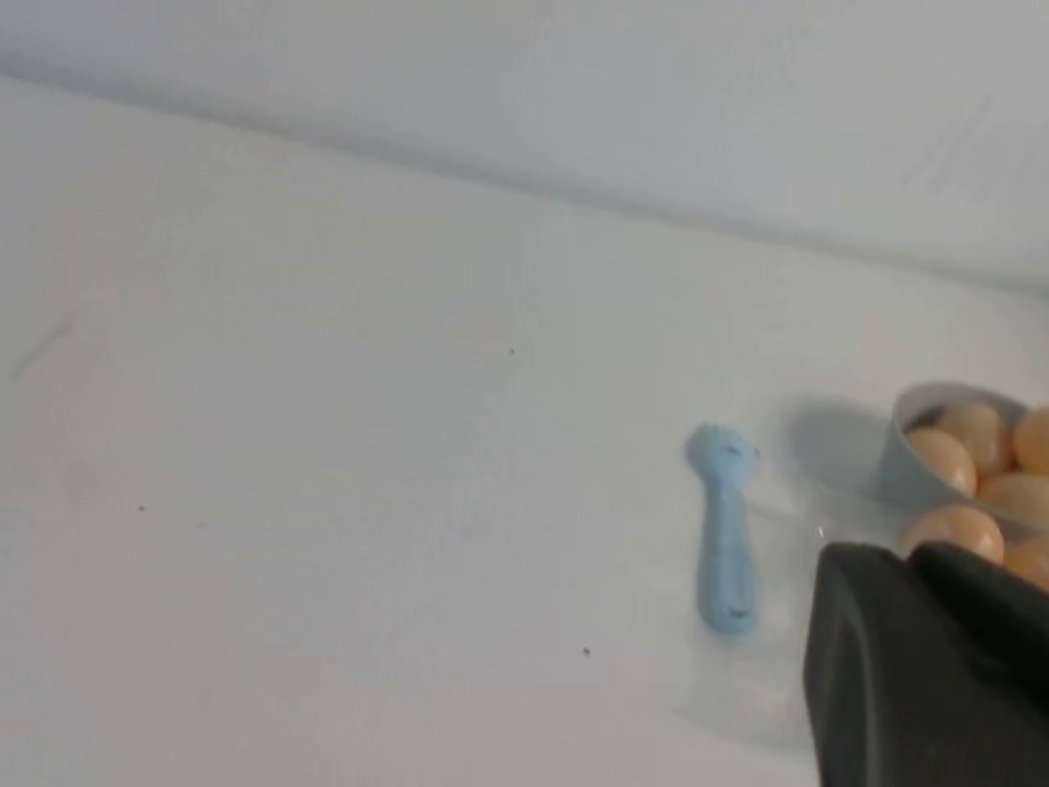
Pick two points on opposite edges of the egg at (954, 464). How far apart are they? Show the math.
True size ≈ 4.4 cm
Opposite edges: (918, 428), (976, 486)
Apparent size = √((976 - 918)² + (486 - 428)²) = 82 px
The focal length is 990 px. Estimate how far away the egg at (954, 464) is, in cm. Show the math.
Distance = focal length · true size / apparent size = 990 · 4.4 / 82 = 53.1 cm
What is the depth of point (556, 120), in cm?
75.1
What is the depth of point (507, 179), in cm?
78.6
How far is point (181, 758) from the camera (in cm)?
36.7
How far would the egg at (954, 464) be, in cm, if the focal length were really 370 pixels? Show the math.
Distance = focal length · true size / apparent size = 370 · 4.4 / 82 = 19.9 cm
